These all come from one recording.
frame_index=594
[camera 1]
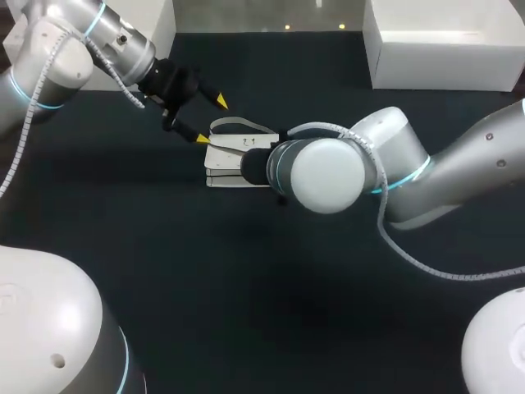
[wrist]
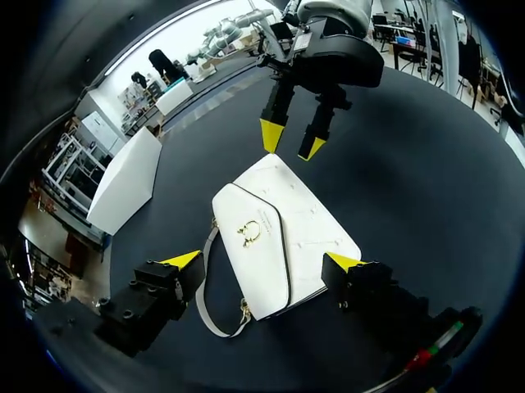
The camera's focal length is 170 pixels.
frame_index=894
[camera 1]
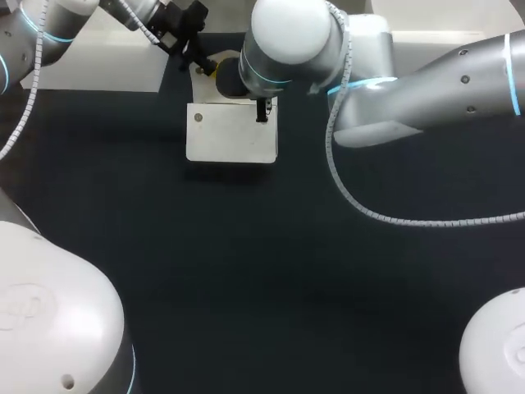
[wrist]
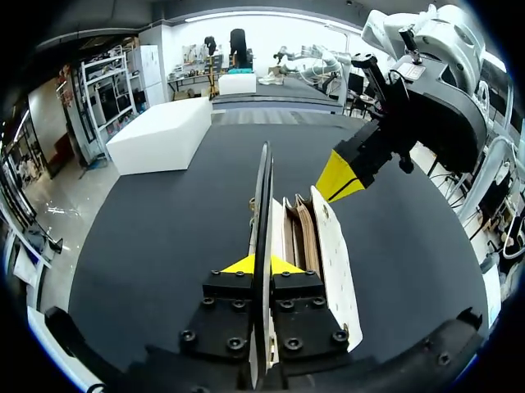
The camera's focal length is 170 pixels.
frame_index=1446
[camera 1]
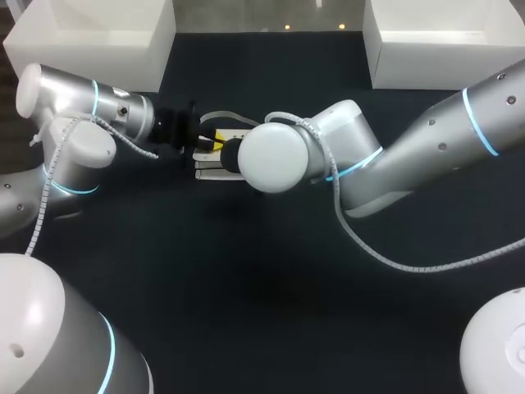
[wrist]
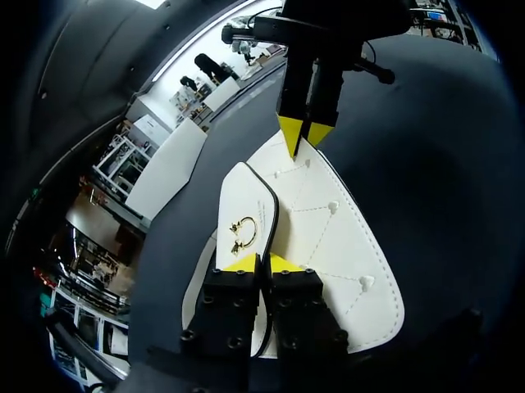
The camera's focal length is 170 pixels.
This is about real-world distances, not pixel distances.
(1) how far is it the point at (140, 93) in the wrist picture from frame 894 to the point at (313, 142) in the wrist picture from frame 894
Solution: Roughly 453.8cm in a straight line.
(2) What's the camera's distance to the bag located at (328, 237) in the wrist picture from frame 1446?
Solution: The camera is 9.7cm from the bag located at (328, 237) in the wrist picture from frame 1446.
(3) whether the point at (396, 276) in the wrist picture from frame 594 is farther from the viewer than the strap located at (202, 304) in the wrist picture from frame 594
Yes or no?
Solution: No.
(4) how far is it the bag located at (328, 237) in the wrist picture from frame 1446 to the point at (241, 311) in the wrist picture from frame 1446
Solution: My estimate is 6.5cm.
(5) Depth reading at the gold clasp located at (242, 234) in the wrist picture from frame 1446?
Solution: 15.0cm, roughly.
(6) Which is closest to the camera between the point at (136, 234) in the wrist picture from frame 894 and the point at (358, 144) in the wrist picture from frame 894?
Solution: the point at (358, 144) in the wrist picture from frame 894
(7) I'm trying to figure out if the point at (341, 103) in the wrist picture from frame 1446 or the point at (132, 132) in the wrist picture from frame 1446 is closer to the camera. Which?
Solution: Looks like the point at (341, 103) in the wrist picture from frame 1446.
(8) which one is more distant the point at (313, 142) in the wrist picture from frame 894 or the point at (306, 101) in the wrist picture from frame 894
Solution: The point at (306, 101) in the wrist picture from frame 894 is deeper.
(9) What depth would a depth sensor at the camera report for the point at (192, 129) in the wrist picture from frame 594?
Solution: Looks like 66.2cm.
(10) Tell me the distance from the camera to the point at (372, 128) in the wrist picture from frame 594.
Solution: Estimated at 29.3cm.
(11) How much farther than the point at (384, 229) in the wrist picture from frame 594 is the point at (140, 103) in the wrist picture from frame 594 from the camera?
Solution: About 361.9cm further away.
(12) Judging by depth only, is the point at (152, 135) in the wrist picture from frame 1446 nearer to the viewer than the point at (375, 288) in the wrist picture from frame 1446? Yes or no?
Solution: No.
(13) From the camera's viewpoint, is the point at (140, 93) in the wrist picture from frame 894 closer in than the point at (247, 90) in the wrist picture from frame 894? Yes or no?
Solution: No.
